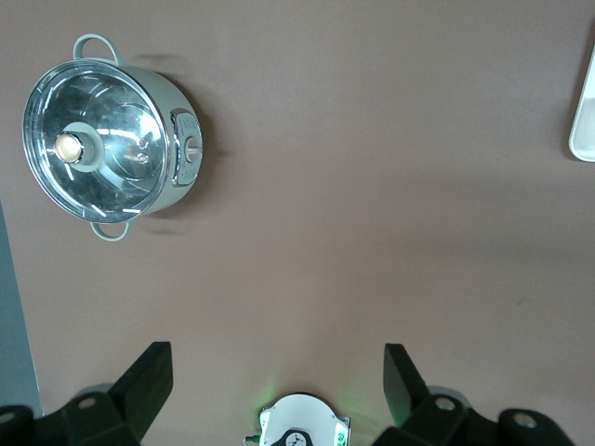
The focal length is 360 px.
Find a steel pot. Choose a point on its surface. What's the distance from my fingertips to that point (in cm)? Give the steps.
Where the fingertips would meet: pixel (277, 363), depth ≈ 16.4 cm
Steel pot: pixel (112, 138), depth ≈ 60.5 cm
Forward = object depth - fingertip depth = 60.5 - 16.4 = 44.1 cm
Right of the fingertips ≈ -30.6 cm
Down from the fingertips ≈ -21.1 cm
Total distance = sqrt(forward^2 + right^2 + down^2) = sqrt(44.1^2 + (-30.6)^2 + (-21.1)^2) = 57.7 cm
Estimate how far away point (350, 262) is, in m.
0.666
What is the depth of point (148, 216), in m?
0.708
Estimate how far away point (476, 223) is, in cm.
61.2
